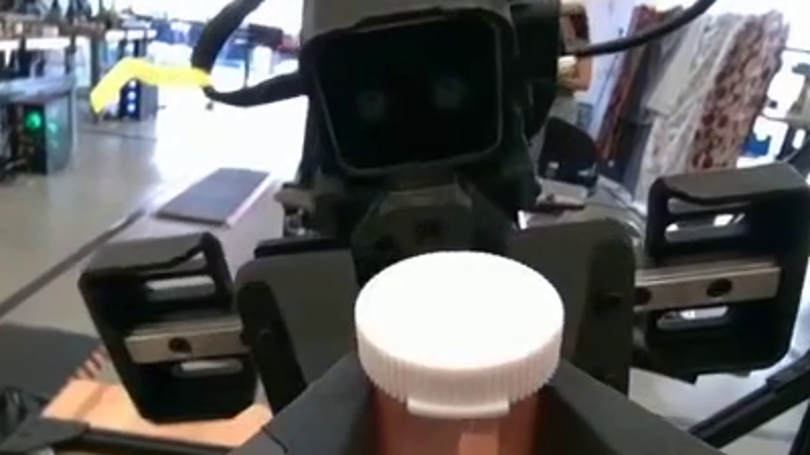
Q: Say whether the pink bottle is less than 0.5 in from the pincer tips. Reply YES or NO.
A: NO
